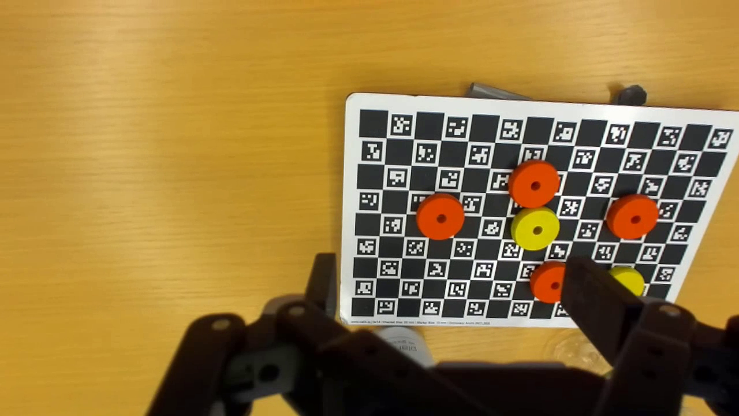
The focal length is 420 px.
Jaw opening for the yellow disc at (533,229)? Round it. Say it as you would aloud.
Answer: four centimetres
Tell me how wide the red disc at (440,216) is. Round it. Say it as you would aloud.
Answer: four centimetres
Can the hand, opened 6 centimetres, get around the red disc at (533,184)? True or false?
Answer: true
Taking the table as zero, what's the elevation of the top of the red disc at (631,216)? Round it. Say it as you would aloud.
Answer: three centimetres
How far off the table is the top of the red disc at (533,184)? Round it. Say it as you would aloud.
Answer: three centimetres
